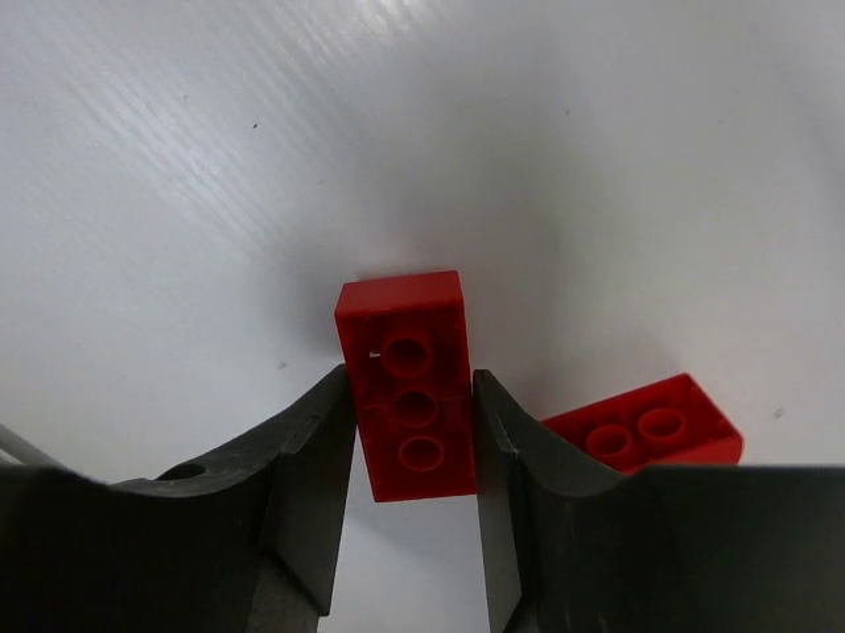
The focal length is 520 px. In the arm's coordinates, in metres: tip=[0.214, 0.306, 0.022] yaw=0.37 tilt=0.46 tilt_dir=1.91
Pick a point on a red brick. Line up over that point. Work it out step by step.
Red brick: pixel (407, 385)
Where the gripper would land: (413, 379)
Gap right in the picture ≈ -0.002 m
Gap up in the picture ≈ 0.007 m
Picture right, in the arm's axes = (cos(yaw), sin(yaw)) = (cos(0.37), sin(0.37)) = (0.932, 0.362)
Picture up, in the arm's axes = (-sin(yaw), cos(yaw)) = (-0.362, 0.932)
Move = gap right × picture right + gap up × picture up = -0.002 × (0.932, 0.362) + 0.007 × (-0.362, 0.932) = (-0.004, 0.006) m
New position = tip + move = (0.214, 0.306) + (-0.004, 0.006) = (0.210, 0.312) m
Length of the move = √((-0.004)² + 0.006²) = 0.007 m
Lined up before moving (within 0.02 m)? 0.007 < 0.02, so yes
